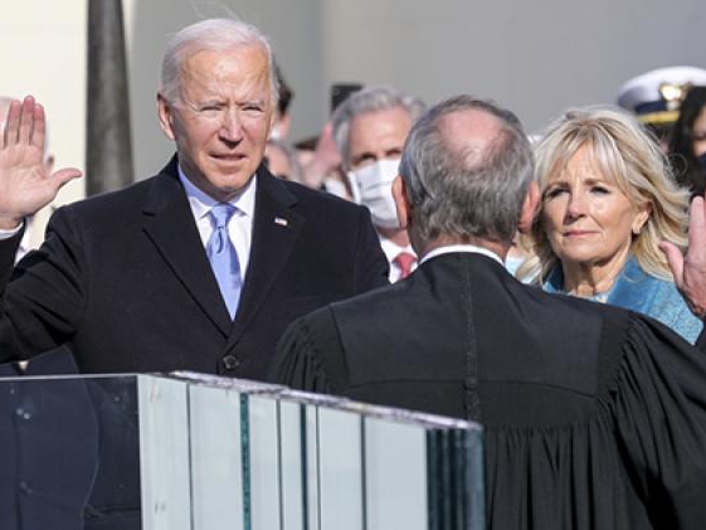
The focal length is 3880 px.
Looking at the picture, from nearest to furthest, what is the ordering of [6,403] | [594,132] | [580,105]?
[6,403] < [594,132] < [580,105]

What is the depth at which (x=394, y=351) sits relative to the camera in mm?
6696

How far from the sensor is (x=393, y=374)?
21.9 ft

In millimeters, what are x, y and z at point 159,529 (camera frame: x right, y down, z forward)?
(-313, 426, 6264)

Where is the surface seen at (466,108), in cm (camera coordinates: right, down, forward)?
(21, -28, 705)

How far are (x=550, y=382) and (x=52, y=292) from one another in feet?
7.13

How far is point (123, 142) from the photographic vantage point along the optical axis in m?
17.9

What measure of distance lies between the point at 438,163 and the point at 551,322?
0.35m

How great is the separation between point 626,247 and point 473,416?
3528 mm

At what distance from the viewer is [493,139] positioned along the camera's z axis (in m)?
6.94

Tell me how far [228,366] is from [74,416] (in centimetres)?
210

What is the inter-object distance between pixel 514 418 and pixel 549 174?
3.43 m

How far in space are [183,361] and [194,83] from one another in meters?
0.77

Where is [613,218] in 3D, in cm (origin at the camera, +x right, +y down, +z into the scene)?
(67, -12, 997)

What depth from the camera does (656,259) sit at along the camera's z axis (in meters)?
10.0

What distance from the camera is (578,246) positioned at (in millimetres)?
9956

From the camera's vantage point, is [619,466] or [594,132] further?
[594,132]

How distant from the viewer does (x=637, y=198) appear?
10019 mm

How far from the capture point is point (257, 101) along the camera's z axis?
9.12 meters

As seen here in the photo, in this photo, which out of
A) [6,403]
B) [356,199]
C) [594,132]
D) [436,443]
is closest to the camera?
[436,443]

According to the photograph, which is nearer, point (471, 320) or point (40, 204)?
point (471, 320)

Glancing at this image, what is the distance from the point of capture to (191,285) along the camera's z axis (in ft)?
29.0

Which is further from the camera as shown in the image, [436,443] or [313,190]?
[313,190]
